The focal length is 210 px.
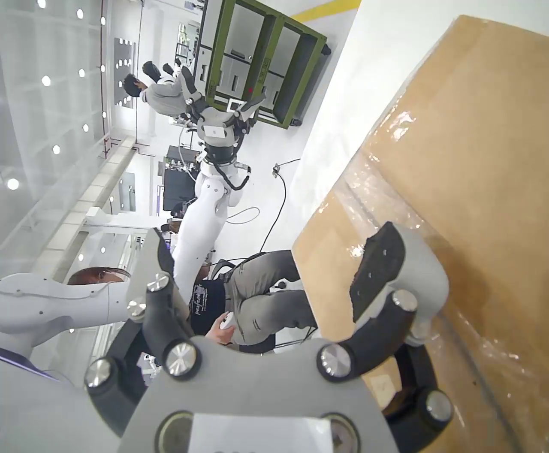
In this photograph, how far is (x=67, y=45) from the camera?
3.946 m

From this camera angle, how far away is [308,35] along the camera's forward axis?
129.1 cm

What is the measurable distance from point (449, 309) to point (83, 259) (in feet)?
20.448

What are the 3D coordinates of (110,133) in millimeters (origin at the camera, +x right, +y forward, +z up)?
(-4153, 5487, 2392)

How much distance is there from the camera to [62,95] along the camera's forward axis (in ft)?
13.705

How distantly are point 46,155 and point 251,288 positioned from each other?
229.33 inches

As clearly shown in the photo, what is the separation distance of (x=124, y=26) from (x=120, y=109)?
6.588 feet

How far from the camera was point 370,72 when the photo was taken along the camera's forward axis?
13.56 inches

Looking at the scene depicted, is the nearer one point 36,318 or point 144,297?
point 144,297

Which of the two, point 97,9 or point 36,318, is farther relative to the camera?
point 97,9

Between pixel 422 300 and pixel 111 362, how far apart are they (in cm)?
10.2

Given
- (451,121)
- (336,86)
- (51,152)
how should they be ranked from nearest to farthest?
(451,121), (336,86), (51,152)

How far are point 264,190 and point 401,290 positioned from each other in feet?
7.195

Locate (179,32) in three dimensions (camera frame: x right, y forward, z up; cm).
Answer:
(-214.6, 500.0, 484.8)

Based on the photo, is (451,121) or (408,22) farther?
(408,22)

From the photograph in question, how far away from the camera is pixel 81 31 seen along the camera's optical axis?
417.2 centimetres

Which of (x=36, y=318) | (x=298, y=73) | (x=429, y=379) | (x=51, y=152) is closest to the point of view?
(x=429, y=379)

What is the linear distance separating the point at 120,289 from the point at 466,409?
1.785 ft

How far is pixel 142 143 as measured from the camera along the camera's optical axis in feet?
18.200

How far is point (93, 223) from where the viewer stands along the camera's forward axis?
4.884 m

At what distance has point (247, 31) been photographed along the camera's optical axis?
1.337m

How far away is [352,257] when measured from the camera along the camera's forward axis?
16.2 centimetres

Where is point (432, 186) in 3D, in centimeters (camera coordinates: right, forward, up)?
(9.4, 10.8, 1.9)
